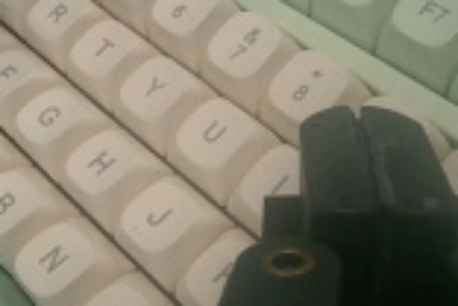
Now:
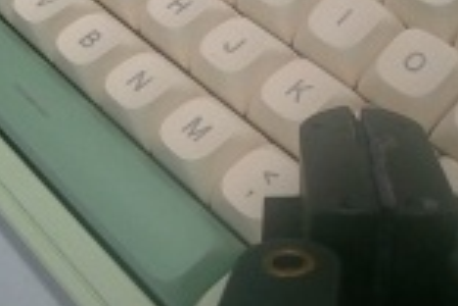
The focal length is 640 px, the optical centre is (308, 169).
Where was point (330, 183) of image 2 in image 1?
on the gripper
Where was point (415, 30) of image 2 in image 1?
hidden
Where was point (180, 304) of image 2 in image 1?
out of view
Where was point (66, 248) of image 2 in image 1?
out of view
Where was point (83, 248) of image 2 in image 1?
out of view
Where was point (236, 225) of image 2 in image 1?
out of view
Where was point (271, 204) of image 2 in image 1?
on the gripper
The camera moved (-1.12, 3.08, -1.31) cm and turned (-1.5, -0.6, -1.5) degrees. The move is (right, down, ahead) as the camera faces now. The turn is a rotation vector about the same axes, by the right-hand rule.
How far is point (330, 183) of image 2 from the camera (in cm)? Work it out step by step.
In image 1: it moves with the camera, so can't triangulate
Depth ≈ 8.2 cm
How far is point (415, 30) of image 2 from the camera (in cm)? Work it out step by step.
In image 1: hidden, so can't triangulate
Depth ≈ 12.7 cm
